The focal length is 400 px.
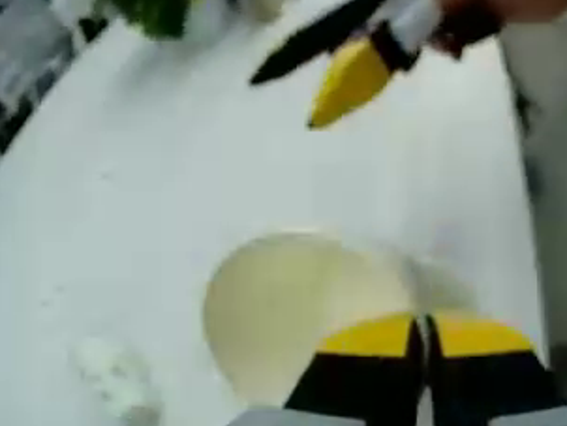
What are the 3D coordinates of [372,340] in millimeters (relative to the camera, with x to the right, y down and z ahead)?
(22, 34, 101)

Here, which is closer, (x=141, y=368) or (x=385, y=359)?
(x=385, y=359)

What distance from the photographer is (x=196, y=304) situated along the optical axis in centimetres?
40.9

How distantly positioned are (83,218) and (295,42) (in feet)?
1.50

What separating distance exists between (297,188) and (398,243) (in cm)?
13.7

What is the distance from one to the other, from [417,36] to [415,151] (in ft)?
0.77

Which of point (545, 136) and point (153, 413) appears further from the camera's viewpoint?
point (153, 413)

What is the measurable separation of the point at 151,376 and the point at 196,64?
0.56m

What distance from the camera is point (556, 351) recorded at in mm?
257

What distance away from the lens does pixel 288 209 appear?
434 mm

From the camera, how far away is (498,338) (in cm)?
8.9

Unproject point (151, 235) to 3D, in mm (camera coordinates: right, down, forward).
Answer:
(-171, 33, 493)

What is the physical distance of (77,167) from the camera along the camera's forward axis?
2.215ft

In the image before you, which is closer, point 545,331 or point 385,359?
point 385,359

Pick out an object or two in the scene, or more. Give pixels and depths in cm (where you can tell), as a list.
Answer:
- white table [184,169]: 54.2 cm
- crumpled white scrap [119,380]: 33.4 cm
- cream paper cup [297,304]

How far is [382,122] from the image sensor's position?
0.46 m

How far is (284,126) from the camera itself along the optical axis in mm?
516

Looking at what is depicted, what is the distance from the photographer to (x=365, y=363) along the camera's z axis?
9.2 centimetres
